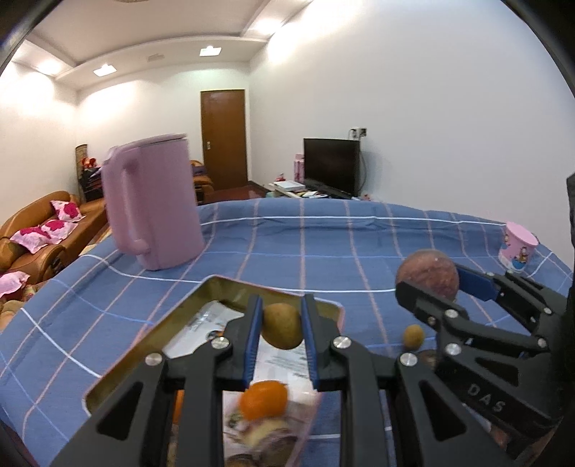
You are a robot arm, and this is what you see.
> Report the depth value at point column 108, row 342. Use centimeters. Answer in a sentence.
Point column 108, row 342 lies at roughly 18.0 cm from the camera.
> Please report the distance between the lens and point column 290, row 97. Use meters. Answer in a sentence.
In this image, the depth of point column 290, row 97 is roughly 2.329 m.
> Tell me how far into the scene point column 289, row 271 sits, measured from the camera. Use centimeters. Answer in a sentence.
Looking through the camera, point column 289, row 271 is about 32.1 cm away.
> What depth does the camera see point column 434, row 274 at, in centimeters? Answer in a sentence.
From where the picture was taken, point column 434, row 274 is about 11.6 cm away.
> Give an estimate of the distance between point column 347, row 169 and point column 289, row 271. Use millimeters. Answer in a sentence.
Measured point to point, point column 347, row 169 and point column 289, row 271 are 1509 mm apart.
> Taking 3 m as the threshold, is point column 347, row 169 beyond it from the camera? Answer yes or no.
No.
